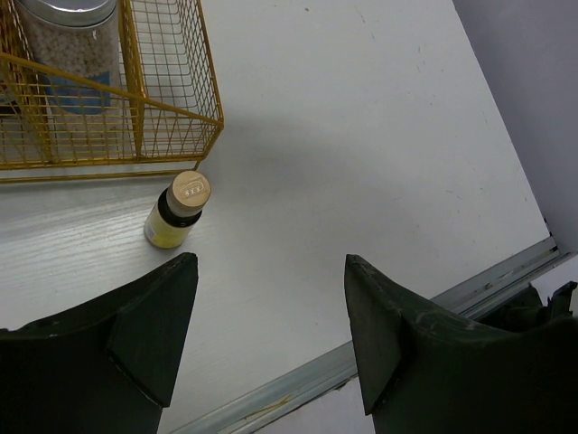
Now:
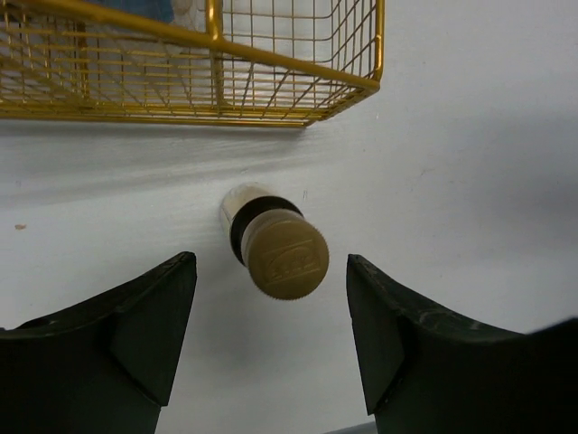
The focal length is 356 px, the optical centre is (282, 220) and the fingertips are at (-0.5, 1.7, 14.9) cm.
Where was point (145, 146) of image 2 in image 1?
[85, 193]
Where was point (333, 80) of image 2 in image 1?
[199, 118]
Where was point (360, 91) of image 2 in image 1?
[217, 128]
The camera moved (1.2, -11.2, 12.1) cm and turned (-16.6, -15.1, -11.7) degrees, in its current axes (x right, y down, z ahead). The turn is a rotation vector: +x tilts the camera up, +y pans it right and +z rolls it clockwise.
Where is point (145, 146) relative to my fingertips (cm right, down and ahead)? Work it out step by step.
Same point in image 1: (85, 193)
Lens distortion: small
Without the rotation = (85, 193) rotated by (16.6, 15.1, 11.7) degrees = (203, 62)
Parallax in y = 62 - 146 = -84 px
Pixels from centre = 62 - 220 = -158 px
Depth = (focal length * move down - pixels from centre * move ahead) / parallax = (356 * (-11.2) - (-158) * 12.1) / (-84) = (-3987.2 - (-1911.8)) / (-84) = -2075.4 / (-84) = 24.7 cm
Right of the camera = (x - centre x) * depth / focal length = (145 - 282) * 24.7 / 356 = -9.5 cm
Down from the camera = (y - centre y) * depth / focal length = (146 - 220) * 24.7 / 356 = -5.1 cm
From the fingertips = (right, down, depth) - fingertips = (-9.5, -5.1, 24.7) - (-0.5, 1.7, 14.9) = (-9.0, -6.8, 9.8) cm
If I closed now, would that point be between the fingertips? no
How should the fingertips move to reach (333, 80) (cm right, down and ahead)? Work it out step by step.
Same point in image 1: (199, 118)
Lens distortion: small
Without the rotation = (199, 118) rotated by (16.6, 15.1, 11.7) degrees = (326, -11)
Parallax in y = -11 - 80 = -91 px
Pixels from centre = -11 - 220 = -231 px
Depth = (focal length * move down - pixels from centre * move ahead) / parallax = (356 * (-11.2) - (-231) * 12.1) / (-91) = (-3987.2 - (-2795.1)) / (-91) = -1192.1 / (-91) = 13.1 cm
Right of the camera = (x - centre x) * depth / focal length = (333 - 282) * 13.1 / 356 = 1.9 cm
Down from the camera = (y - centre y) * depth / focal length = (80 - 220) * 13.1 / 356 = -5.2 cm
From the fingertips = (right, down, depth) - fingertips = (1.9, -5.2, 13.1) - (-0.5, 1.7, 14.9) = (2.4, -6.9, -1.8) cm
If I closed now, would that point be between the fingertips? no
